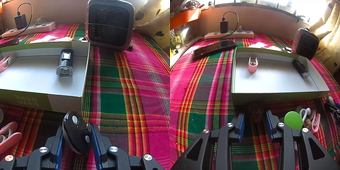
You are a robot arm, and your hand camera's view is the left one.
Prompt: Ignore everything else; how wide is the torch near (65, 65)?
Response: 2.4 cm

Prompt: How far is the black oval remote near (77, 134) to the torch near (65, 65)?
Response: 11.9 cm

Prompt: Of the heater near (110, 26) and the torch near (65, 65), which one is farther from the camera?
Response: the heater

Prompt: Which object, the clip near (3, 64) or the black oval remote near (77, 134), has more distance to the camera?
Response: the clip

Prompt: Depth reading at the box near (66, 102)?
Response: 12.9 cm

